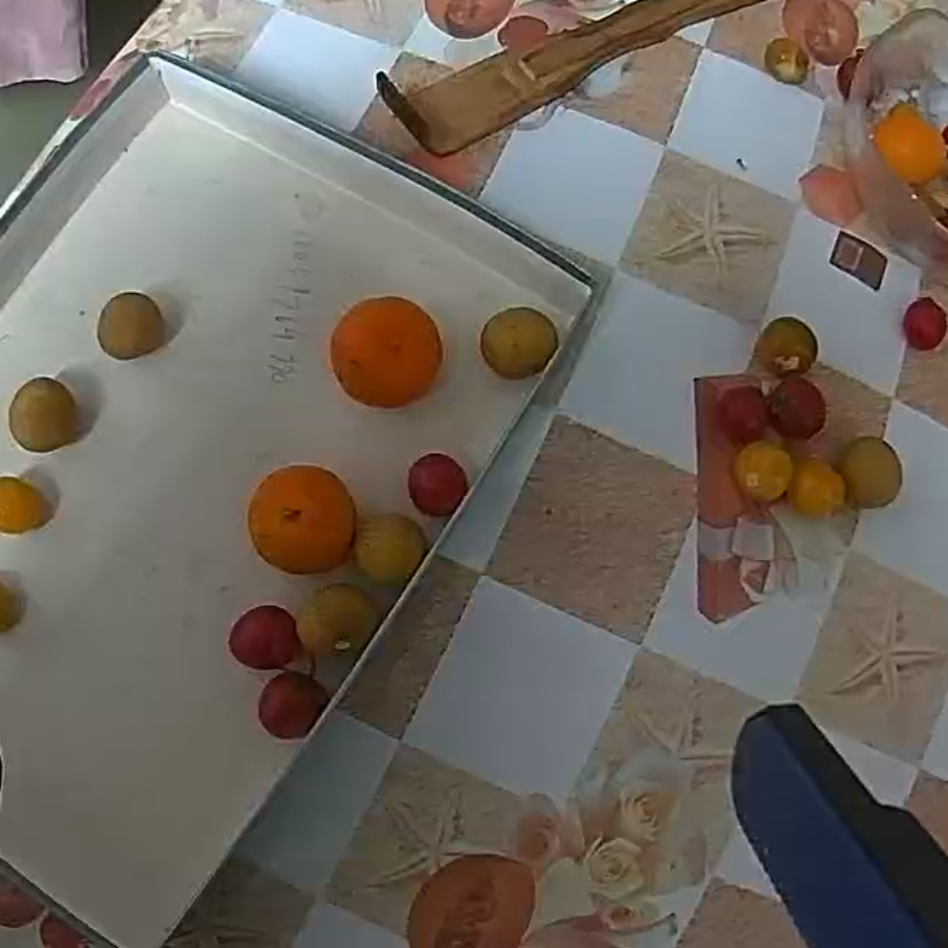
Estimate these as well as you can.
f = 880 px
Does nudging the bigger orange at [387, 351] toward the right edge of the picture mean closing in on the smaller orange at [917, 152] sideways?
yes
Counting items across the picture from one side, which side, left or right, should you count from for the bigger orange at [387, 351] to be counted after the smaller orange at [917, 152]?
right
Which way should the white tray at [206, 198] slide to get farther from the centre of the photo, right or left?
left
